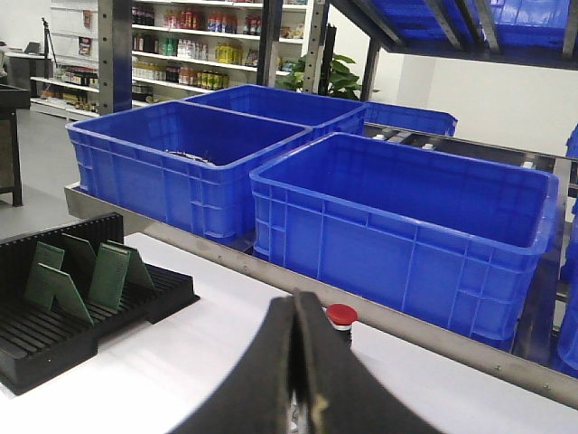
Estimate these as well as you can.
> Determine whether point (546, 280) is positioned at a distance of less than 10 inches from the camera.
no
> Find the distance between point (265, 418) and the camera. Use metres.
~0.065 metres
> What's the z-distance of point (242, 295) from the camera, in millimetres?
~705 millimetres
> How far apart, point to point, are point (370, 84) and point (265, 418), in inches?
~98.9 inches
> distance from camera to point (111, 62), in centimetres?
~101.9 centimetres
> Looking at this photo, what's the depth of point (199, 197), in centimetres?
~78.7 centimetres
